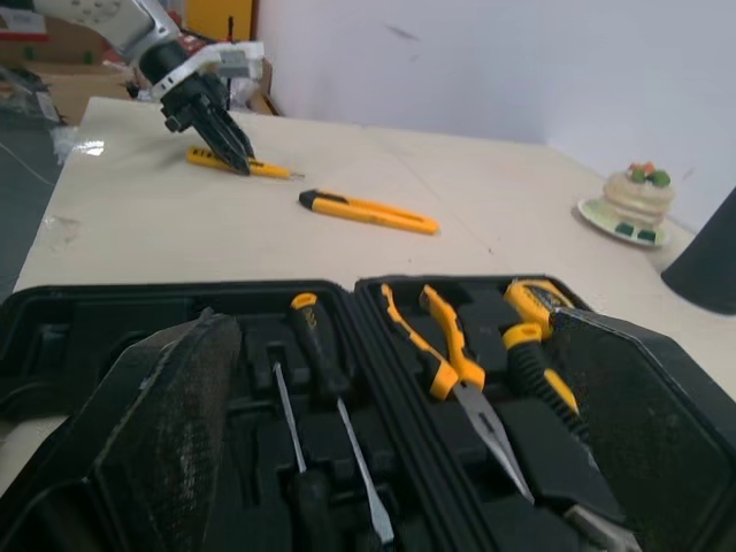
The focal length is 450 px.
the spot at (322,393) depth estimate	0.235 m
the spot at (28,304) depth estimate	0.233 m
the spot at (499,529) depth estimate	0.185 m
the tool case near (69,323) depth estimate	0.249 m
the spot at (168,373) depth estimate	0.066 m
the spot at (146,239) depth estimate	0.344 m
